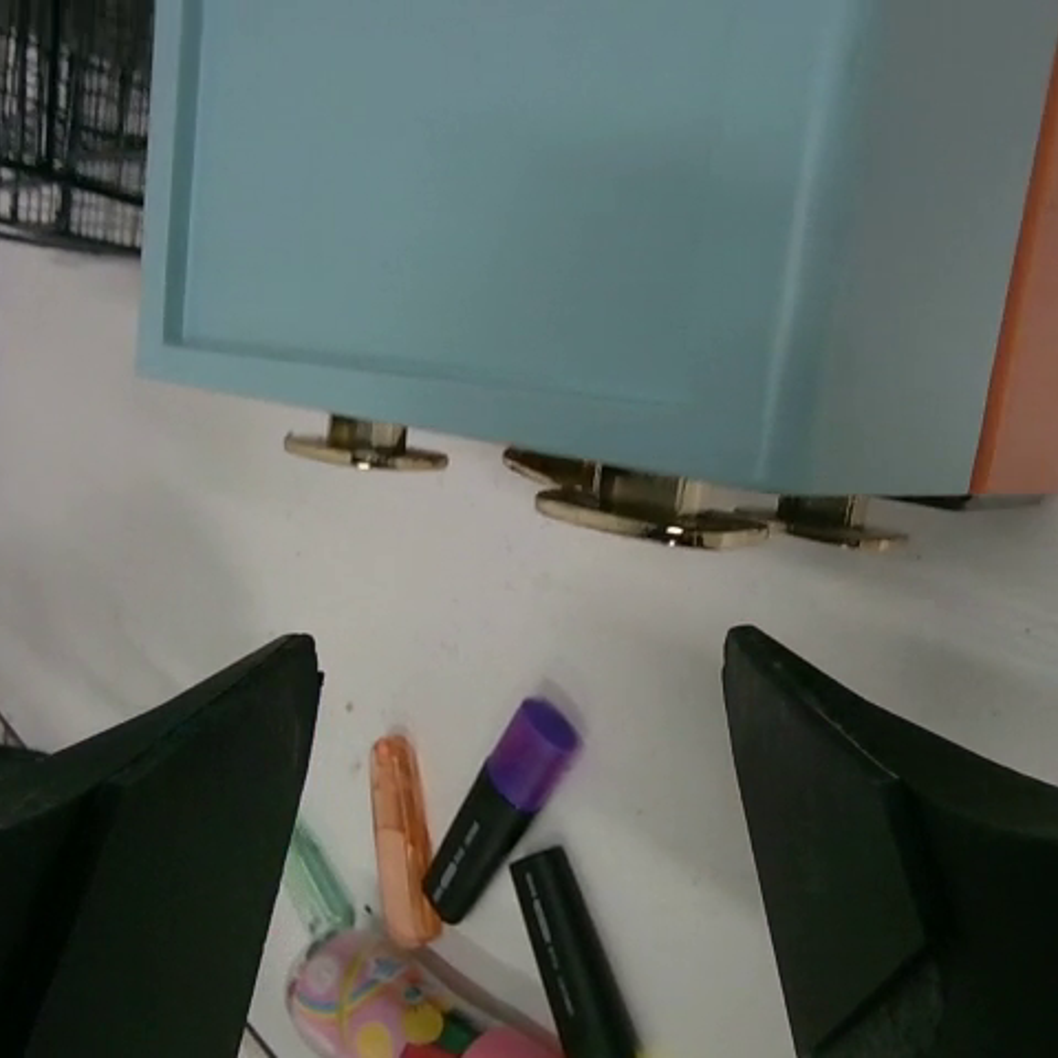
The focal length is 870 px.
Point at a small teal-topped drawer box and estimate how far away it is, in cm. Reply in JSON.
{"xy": [675, 236], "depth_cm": 10.4}
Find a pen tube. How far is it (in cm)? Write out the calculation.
Location: (594, 1023)
Edges: (540, 972), (602, 949)
Size in pixels = √((602 − 540)² + (972 − 949)²) = 66 px
True size ≈ 2.4 cm
Distance = focal length × true size ÷ size in pixels = 870 × 2.4 ÷ 66 = 31.6 cm
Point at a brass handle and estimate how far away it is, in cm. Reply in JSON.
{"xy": [358, 441], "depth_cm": 18.9}
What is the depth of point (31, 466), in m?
0.656
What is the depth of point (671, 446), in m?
0.103
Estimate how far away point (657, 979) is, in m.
0.288
